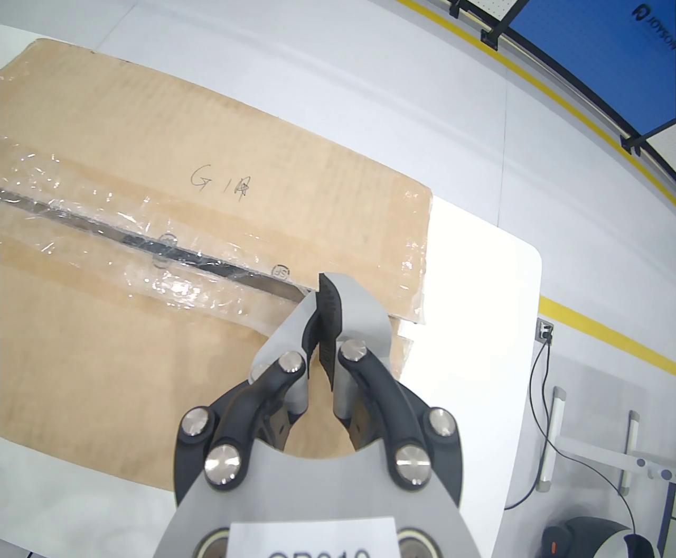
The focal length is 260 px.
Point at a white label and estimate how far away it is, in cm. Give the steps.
Position in the image: (372, 537)
Opposite edges: (228, 537), (396, 537)
Apparent span = 396 - 228 = 168 px
True span ≈ 3.5 cm
Depth = focal length * true span / apparent span = 260 * 3.5 / 168 = 5.4 cm
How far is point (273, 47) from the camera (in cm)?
110.7
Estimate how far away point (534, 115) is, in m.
1.47
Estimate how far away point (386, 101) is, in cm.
120.4
